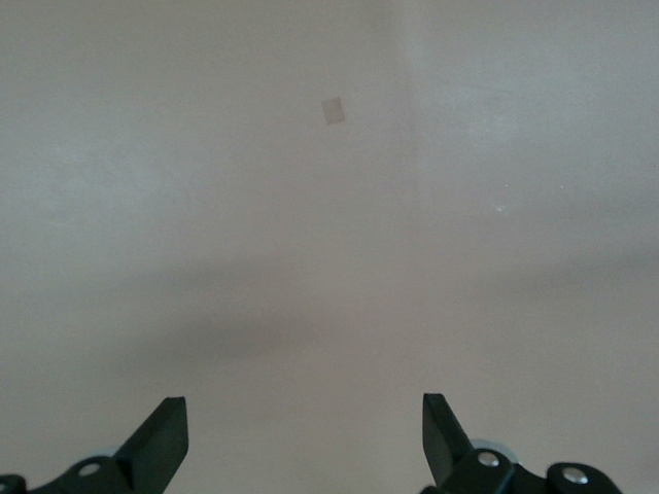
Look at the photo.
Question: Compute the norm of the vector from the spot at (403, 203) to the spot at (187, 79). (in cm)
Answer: 30.9

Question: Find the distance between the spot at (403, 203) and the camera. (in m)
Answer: 0.512

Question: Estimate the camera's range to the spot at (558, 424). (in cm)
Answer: 56.6

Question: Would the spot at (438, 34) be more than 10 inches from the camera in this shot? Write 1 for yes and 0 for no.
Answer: 1

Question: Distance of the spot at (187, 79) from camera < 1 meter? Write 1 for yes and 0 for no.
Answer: 1

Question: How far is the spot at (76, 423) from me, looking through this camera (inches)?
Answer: 22.9

